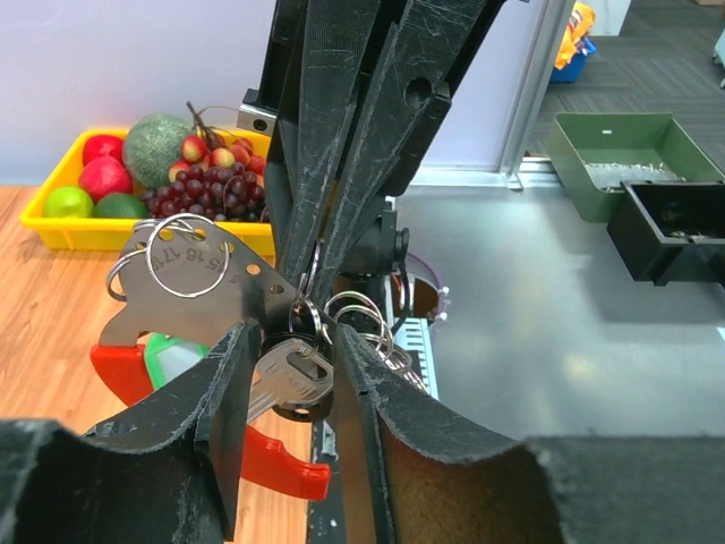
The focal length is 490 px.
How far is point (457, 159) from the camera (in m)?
0.81
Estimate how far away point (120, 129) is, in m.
0.82
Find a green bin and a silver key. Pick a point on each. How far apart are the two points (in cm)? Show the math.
Green bin: at (608, 147), depth ≈ 82.2 cm
Silver key: at (295, 371), depth ≈ 14.8 cm
Offset in the image plane ≈ 58.6 cm
Depth offset = 82.2 - 14.8 = 67.4 cm
Total distance = √(offset in the image plane² + depth offset²) = √(58.6² + 67.4²) = 89.3 cm
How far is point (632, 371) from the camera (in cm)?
53.5
